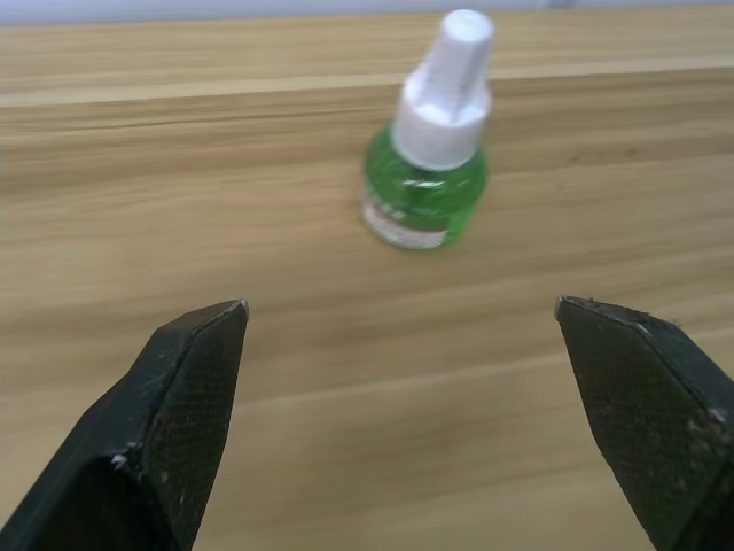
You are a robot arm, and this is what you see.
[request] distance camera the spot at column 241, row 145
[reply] Looks like 20.3cm.
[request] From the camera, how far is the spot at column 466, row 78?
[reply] Roughly 12.7cm.
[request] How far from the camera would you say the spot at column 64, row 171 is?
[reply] It's about 19.0cm away.
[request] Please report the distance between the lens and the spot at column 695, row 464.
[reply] 6.1cm from the camera.
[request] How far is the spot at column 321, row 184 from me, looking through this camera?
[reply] 19.6cm from the camera.
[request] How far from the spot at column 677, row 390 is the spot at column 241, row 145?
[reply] approx 18.7cm
